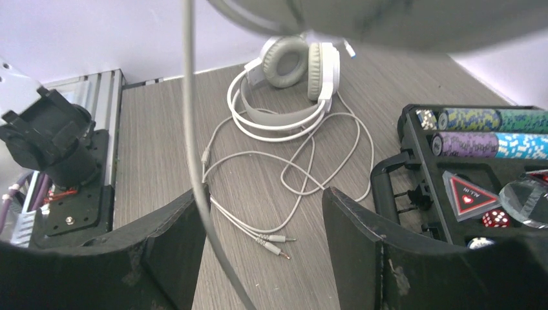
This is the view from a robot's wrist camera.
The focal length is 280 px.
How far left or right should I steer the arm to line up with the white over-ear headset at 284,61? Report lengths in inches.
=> Right by 1.2 in
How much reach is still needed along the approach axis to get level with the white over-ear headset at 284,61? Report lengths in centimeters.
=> 40.3 cm
